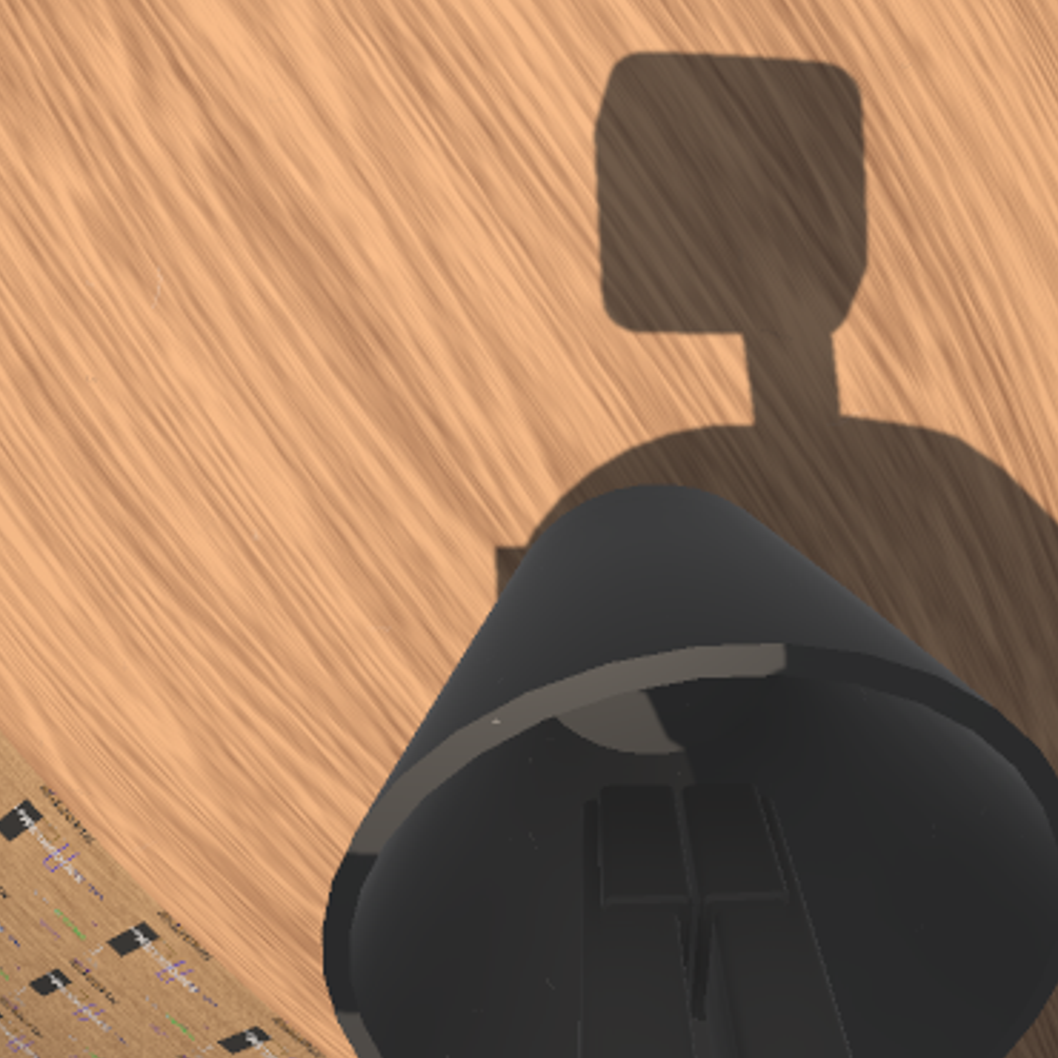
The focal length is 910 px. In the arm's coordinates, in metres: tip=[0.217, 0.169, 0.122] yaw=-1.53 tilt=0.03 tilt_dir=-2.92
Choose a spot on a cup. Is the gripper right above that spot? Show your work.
Cup: at (844, 767)
Spot straight below the gripper: (637, 594)
Error right in the picture ≈ 0.034 m
Error up in the picture ≈ -0.017 m
Picture right, in the arm's axes = (cos(yaw), sin(yaw)) = (cos(-1.53), sin(-1.53)) = (0.041, -0.999)
Picture up, in the arm's axes = (-sin(yaw), cos(yaw)) = (0.999, 0.041)
Move = error right * picture right + error up * picture up = 0.034 * (0.041, -0.999) + (-0.017) * (0.999, 0.041) = (-0.016, -0.035) m
Target = tip + move = (0.217, 0.169) + (-0.016, -0.035) = (0.201, 0.134) m
Length of the move = sqrt((-0.016)^2 + (-0.035)^2) = 0.038 m
Lined up (within 0.02 m)? 0.038 >= 0.02, so no
